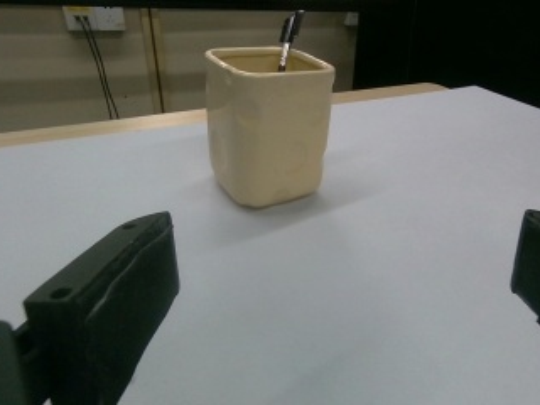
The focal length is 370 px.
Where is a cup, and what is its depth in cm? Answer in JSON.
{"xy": [269, 105], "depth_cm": 24.7}
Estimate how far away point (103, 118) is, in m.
1.34
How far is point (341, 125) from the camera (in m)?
0.47
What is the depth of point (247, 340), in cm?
19.7
